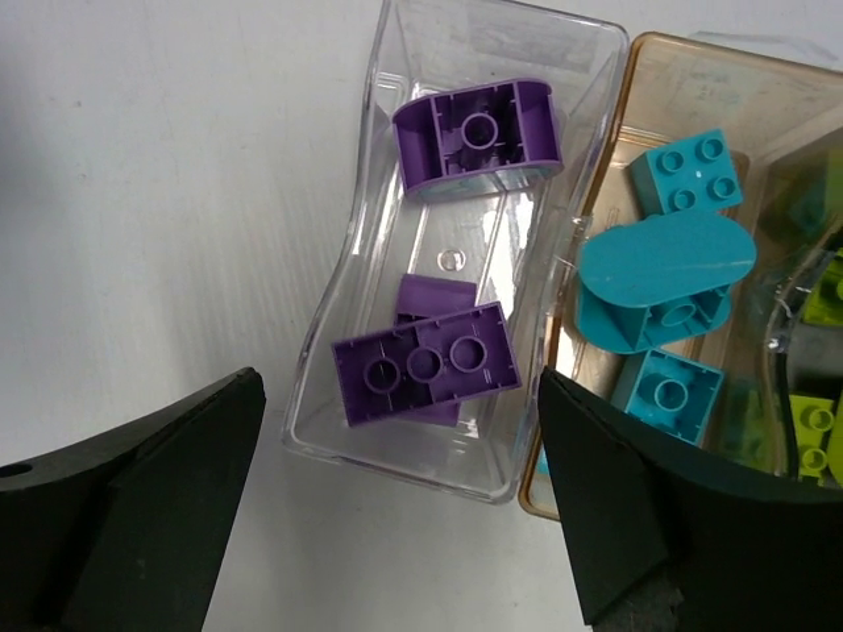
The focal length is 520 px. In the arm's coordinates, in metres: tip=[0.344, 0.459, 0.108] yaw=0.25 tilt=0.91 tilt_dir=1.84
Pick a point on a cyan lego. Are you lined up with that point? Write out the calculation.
Cyan lego: at (686, 174)
Spot straight below the gripper: (406, 372)
Error right in the image ≈ 0.110 m
Error up in the image ≈ 0.078 m
Image right, in the arm's axes = (cos(yaw), sin(yaw)) = (cos(0.25), sin(0.25)) = (0.969, 0.247)
Image up, in the arm's axes = (-sin(yaw), cos(yaw)) = (-0.247, 0.969)
Move = error right * image right + error up * image up = 0.110 * (0.969, 0.247) + 0.078 * (-0.247, 0.969) = (0.087, 0.103) m
New position = tip + move = (0.344, 0.459) + (0.087, 0.103) = (0.431, 0.562) m
Length of the move = sqrt(0.087^2 + 0.103^2) = 0.135 m
Lined up (within 0.02 m)? 0.135 >= 0.02, so no
